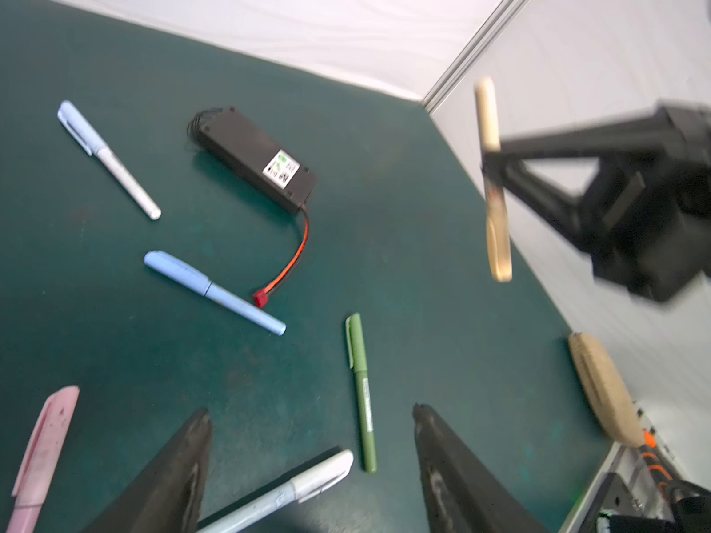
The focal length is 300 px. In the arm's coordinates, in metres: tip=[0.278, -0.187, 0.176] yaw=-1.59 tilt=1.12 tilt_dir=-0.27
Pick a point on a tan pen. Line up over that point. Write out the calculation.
Tan pen: pixel (484, 89)
Where the gripper would land: (202, 454)
Error right in the picture: about 0.089 m
Error up in the picture: about 0.166 m
Picture right, in the arm's axes = (cos(yaw), sin(yaw)) = (cos(-1.59), sin(-1.59)) = (-0.019, -1.000)
Picture up, in the arm's axes = (-sin(yaw), cos(yaw)) = (1.000, -0.019)
Move = error right * picture right + error up * picture up = 0.089 * (-0.019, -1.000) + 0.166 * (1.000, -0.019) = (0.164, -0.092) m
Goal = tip + move = (0.278, -0.187) + (0.164, -0.092) = (0.442, -0.279) m
Length of the move = sqrt(0.164^2 + (-0.092)^2) = 0.188 m
Lined up to begin with (within 0.02 m)? 0.188 >= 0.02, so no
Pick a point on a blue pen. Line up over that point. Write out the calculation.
Blue pen: pixel (161, 261)
Where the gripper would land: (202, 454)
Error right in the picture: about -0.063 m
Error up in the picture: about 0.133 m
Picture right, in the arm's axes = (cos(yaw), sin(yaw)) = (cos(-1.59), sin(-1.59)) = (-0.019, -1.000)
Picture up, in the arm's axes = (-sin(yaw), cos(yaw)) = (1.000, -0.019)
Move = error right * picture right + error up * picture up = -0.063 * (-0.019, -1.000) + 0.133 * (1.000, -0.019) = (0.134, 0.060) m
Goal = tip + move = (0.278, -0.187) + (0.134, 0.060) = (0.412, -0.127) m
Length of the move = sqrt(0.134^2 + 0.060^2) = 0.147 m
Lined up to begin with (within 0.02 m)? 0.147 >= 0.02, so no
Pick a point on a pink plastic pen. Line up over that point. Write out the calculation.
Pink plastic pen: pixel (54, 419)
Where the gripper would land: (202, 454)
Error right in the picture: about -0.093 m
Error up in the picture: about 0.015 m
Picture right, in the arm's axes = (cos(yaw), sin(yaw)) = (cos(-1.59), sin(-1.59)) = (-0.019, -1.000)
Picture up, in the arm's axes = (-sin(yaw), cos(yaw)) = (1.000, -0.019)
Move = error right * picture right + error up * picture up = -0.093 * (-0.019, -1.000) + 0.015 * (1.000, -0.019) = (0.017, 0.093) m
Goal = tip + move = (0.278, -0.187) + (0.017, 0.093) = (0.295, -0.094) m
Length of the move = sqrt(0.017^2 + 0.093^2) = 0.095 m
Lined up to begin with (within 0.02 m)? 0.095 >= 0.02, so no
